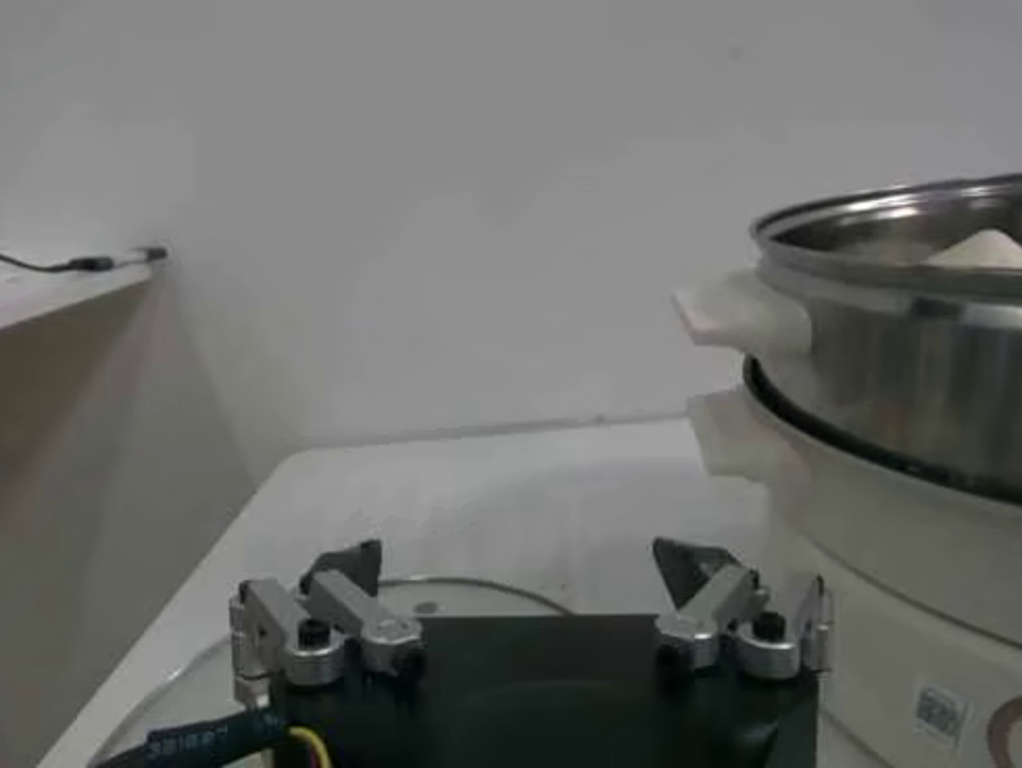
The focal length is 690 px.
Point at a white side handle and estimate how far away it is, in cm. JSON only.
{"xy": [739, 316], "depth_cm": 29.0}
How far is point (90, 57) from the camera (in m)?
0.649
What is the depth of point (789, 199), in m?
0.620
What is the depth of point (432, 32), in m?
0.609
